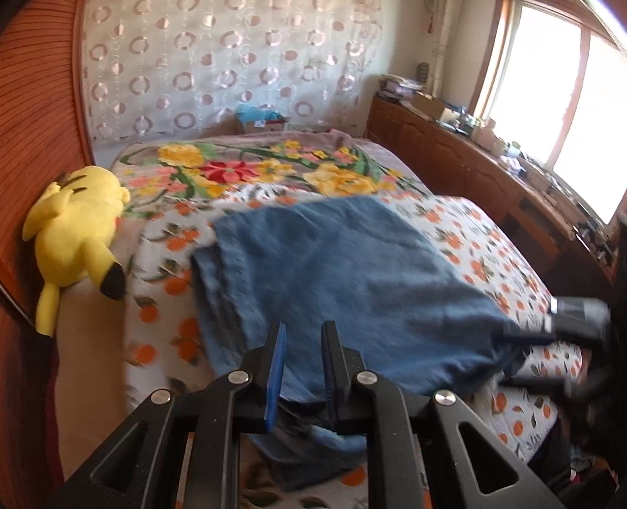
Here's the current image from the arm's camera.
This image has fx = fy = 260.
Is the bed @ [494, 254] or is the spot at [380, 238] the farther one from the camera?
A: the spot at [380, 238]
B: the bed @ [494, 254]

B

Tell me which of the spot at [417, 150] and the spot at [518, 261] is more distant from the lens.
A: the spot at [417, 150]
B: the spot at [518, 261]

A

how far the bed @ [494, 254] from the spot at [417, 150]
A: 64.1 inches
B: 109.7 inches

A

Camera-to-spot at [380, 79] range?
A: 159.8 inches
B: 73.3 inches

B

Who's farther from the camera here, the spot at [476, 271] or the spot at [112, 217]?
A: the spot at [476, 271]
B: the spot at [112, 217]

B

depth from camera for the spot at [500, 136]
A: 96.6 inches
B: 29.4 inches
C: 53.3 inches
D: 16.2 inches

C

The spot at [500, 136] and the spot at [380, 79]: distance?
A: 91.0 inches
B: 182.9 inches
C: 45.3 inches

C

